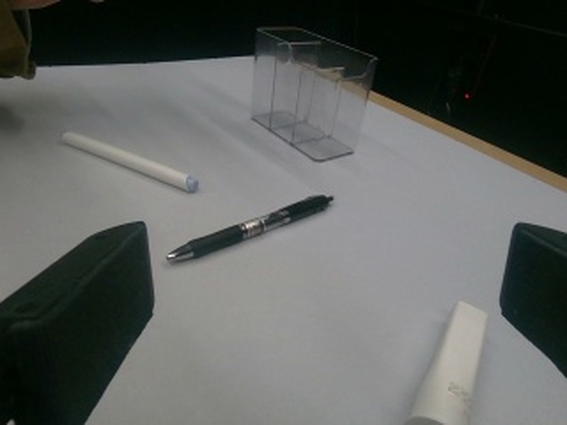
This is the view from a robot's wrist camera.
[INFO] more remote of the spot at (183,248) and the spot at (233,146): spot at (233,146)
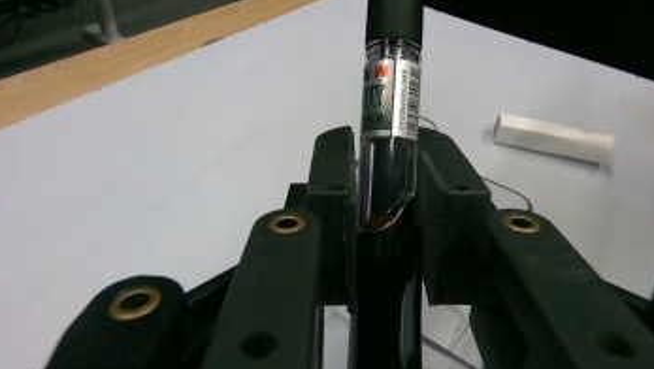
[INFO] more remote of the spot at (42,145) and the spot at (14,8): spot at (14,8)
